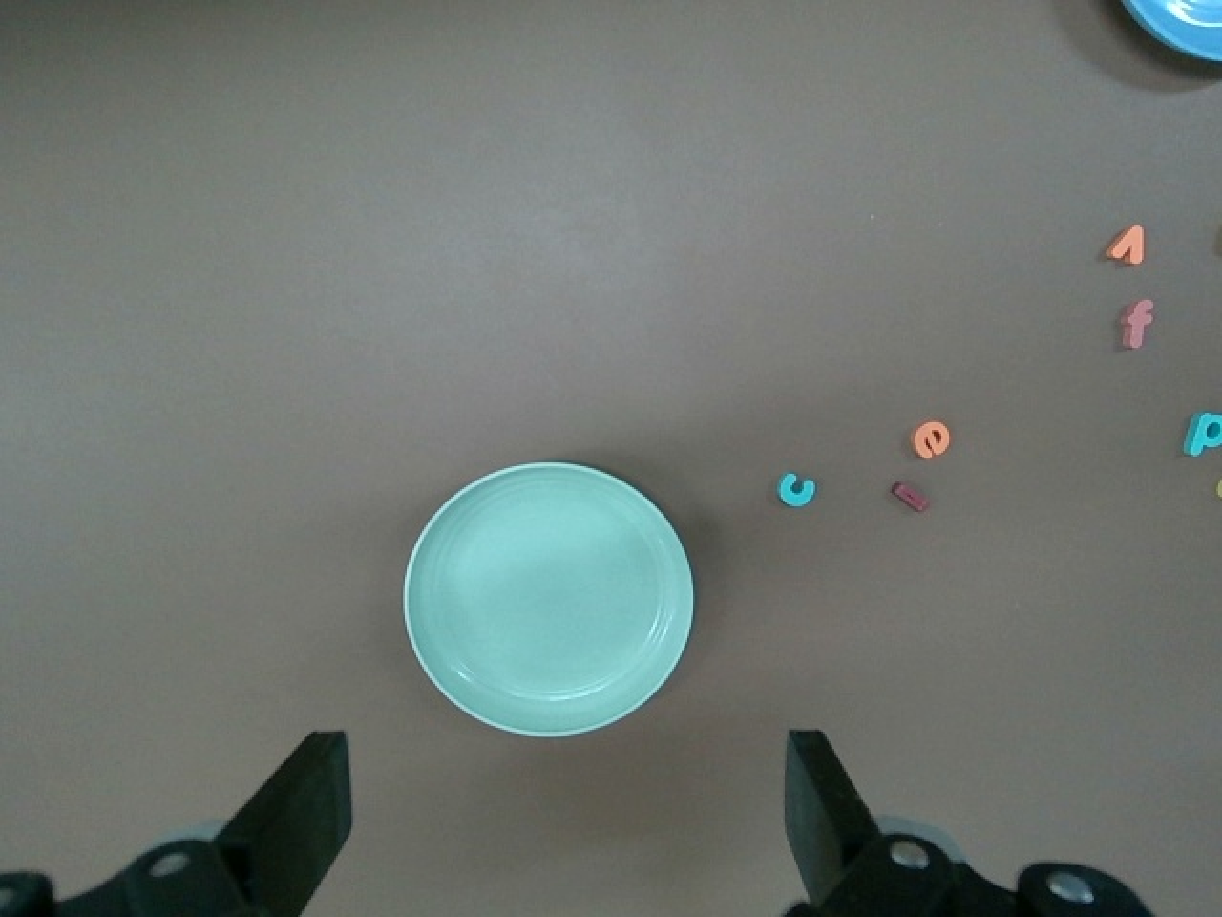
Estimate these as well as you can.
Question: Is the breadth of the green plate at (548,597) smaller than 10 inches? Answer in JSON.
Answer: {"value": true}

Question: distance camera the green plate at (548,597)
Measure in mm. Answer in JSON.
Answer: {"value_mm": 527}

